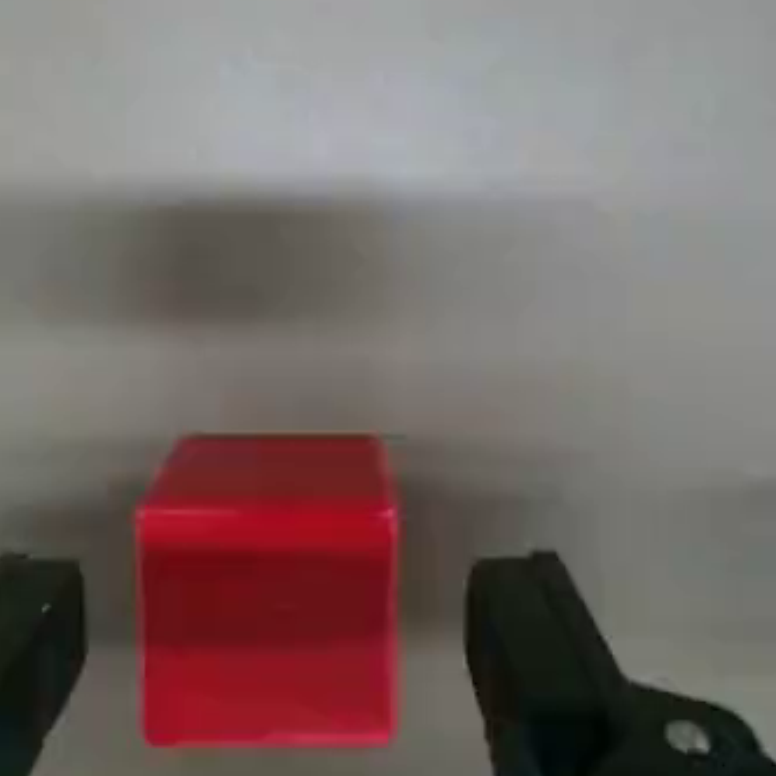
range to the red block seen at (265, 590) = 17.0 centimeters.
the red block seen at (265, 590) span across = 4.9 centimeters.
